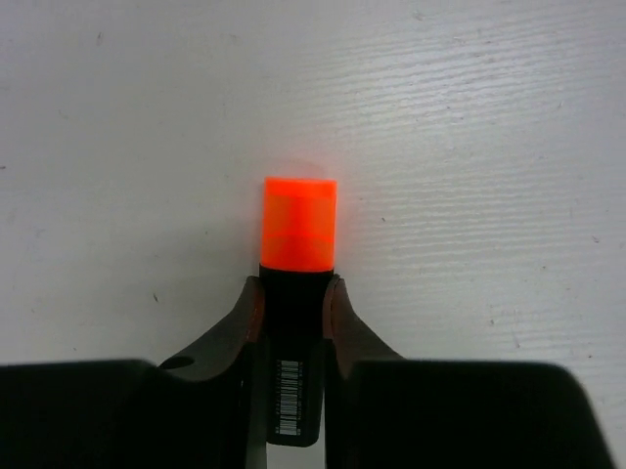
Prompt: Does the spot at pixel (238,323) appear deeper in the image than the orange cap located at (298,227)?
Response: no

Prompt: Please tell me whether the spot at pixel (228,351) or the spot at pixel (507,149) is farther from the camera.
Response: spot at pixel (507,149)

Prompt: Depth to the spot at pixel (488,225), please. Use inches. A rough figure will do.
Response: 6

